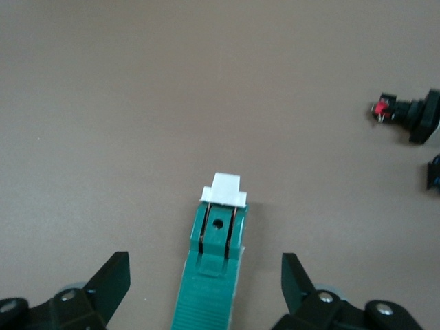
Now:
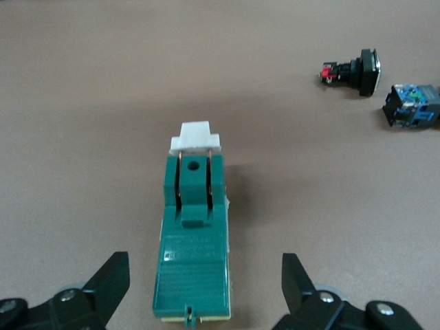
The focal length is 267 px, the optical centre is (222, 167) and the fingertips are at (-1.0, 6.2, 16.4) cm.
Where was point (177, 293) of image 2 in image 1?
out of view
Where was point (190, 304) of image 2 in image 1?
out of view
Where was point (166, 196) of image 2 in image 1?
[191, 244]
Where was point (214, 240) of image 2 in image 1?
[223, 292]
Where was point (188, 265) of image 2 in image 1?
[199, 310]
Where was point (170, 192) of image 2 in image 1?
[194, 243]
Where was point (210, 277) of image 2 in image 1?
[215, 324]
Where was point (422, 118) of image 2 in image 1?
out of view
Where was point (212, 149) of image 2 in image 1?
[237, 207]
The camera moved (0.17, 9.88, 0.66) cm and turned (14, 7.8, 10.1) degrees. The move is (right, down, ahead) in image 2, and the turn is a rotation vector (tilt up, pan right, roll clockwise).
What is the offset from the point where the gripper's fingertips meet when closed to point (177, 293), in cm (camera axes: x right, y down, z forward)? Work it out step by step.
In image 1: out of view, so can't triangulate
Depth by eye ≈ 15.2 cm
Right of the camera = (x − centre x) × depth ÷ focal length = (177 − 222) × 15.2 ÷ 267 = -2.6 cm
Down from the camera = (y − centre y) × depth ÷ focal length = (293 − 167) × 15.2 ÷ 267 = 7.2 cm
Offset = (right, down, depth) − fingertips = (-2.6, 7.2, 15.2) − (-1.0, 6.2, 16.4) = (-1.6, 1.0, -1.2) cm
Between the fingers? yes
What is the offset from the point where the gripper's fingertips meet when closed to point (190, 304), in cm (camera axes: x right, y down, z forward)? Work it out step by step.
In image 1: out of view, so can't triangulate
Depth by eye ≈ 14.8 cm
Right of the camera = (x − centre x) × depth ÷ focal length = (190 − 222) × 14.8 ÷ 267 = -1.8 cm
Down from the camera = (y − centre y) × depth ÷ focal length = (304 − 167) × 14.8 ÷ 267 = 7.6 cm
Offset = (right, down, depth) − fingertips = (-1.8, 7.6, 14.8) − (-1.0, 6.2, 16.4) = (-0.8, 1.4, -1.6) cm
Between the fingers? maybe
